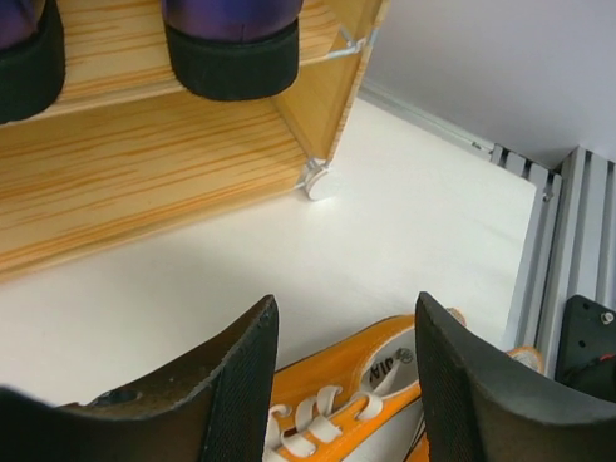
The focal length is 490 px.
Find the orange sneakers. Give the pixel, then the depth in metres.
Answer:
(330, 411), 0.286 metres

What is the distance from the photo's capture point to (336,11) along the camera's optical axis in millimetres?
326

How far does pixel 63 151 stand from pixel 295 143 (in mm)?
189

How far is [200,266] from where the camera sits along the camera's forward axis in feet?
1.295

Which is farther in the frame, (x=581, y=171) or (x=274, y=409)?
(x=581, y=171)

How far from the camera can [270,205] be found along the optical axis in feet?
1.431

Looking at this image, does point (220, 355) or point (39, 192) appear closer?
point (220, 355)

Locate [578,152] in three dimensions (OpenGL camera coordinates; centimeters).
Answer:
(32.0, 9.3, -55.6)

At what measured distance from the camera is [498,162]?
1.801 feet

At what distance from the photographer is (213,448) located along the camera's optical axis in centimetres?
8.1

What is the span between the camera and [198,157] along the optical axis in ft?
1.406

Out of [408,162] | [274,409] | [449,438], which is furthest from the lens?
[408,162]

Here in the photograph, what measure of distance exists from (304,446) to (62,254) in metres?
0.221

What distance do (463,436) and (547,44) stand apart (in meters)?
0.519

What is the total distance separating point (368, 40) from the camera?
0.312 meters

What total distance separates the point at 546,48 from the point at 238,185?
0.348m

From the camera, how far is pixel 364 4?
0.976 ft

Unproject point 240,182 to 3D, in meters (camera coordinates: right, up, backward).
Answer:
(-0.057, 0.041, -0.423)
